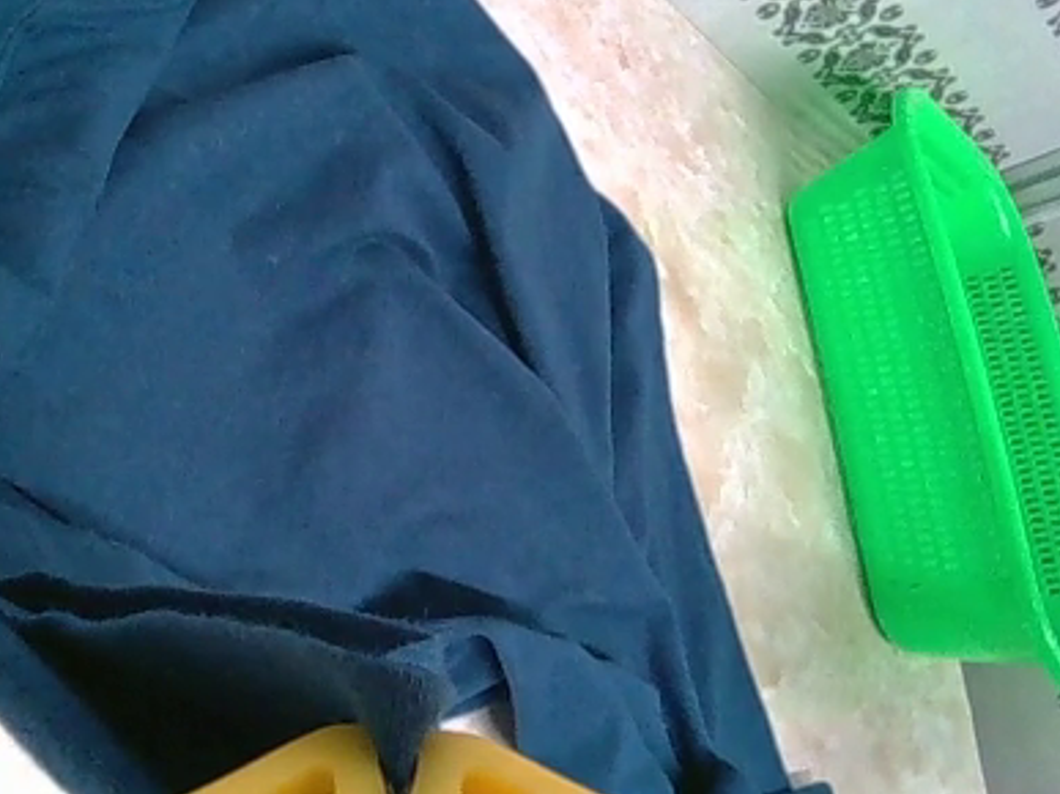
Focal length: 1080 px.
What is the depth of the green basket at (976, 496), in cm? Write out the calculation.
Real size ~ 31.1 cm
Edges: (885, 131), (1017, 657)
Size in pixels = sqrt((1017 - 885)**2 + (657 - 131)**2) = 542 px
Distance = focal length * real size / size in pixels = 1080 * 31.1 / 542 = 62.0 cm
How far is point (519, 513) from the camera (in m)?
0.365
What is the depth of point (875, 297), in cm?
64.6
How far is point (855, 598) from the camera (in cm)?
62.4
